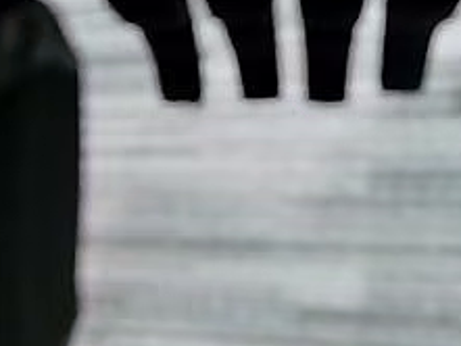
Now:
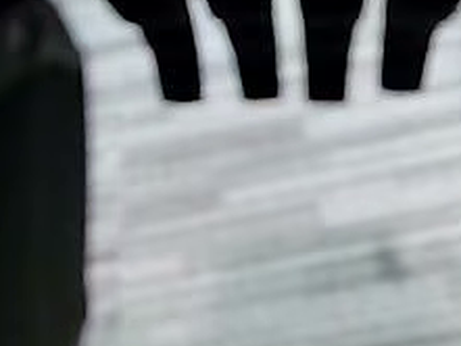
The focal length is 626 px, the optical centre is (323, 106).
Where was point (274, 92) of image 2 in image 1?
on the gripper
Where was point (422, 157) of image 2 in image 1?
out of view
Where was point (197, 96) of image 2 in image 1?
on the gripper
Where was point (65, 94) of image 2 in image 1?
on the gripper
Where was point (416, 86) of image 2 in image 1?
on the gripper
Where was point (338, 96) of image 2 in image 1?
on the gripper
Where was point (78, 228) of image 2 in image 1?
on the gripper
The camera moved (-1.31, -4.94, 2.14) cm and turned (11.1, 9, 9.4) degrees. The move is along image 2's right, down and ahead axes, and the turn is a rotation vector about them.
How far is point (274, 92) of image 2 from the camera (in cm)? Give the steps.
Match in image 1: it moves with the camera, so can't triangulate
Depth by eye ≈ 12.6 cm
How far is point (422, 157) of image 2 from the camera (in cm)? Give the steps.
Match in image 1: out of view, so can't triangulate
Depth by eye ≈ 60.6 cm
